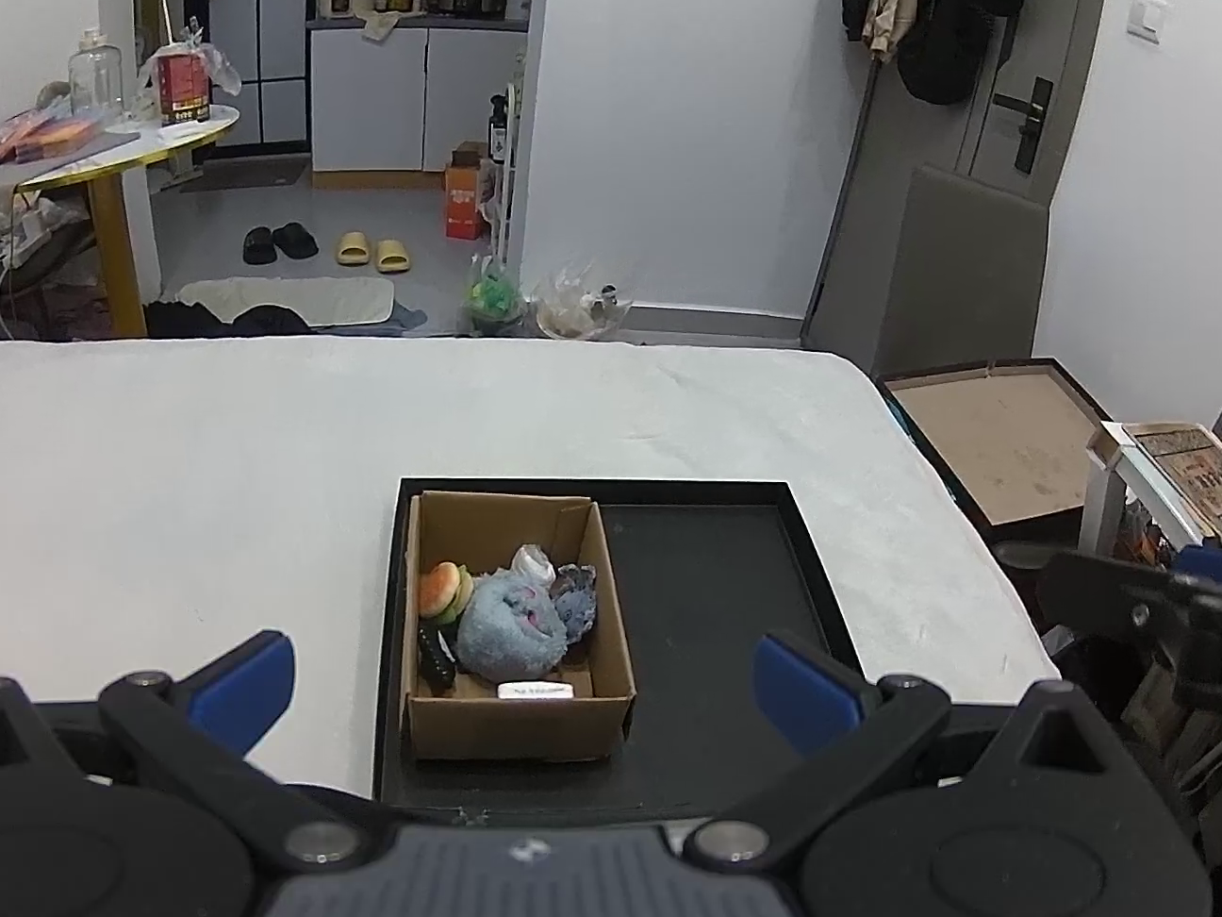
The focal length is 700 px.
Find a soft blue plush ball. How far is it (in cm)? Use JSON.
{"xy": [512, 634], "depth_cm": 50.6}
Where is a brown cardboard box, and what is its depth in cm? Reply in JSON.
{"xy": [480, 532], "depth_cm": 59.7}
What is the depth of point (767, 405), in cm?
92.3
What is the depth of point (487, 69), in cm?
252.5
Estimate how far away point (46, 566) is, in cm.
58.5
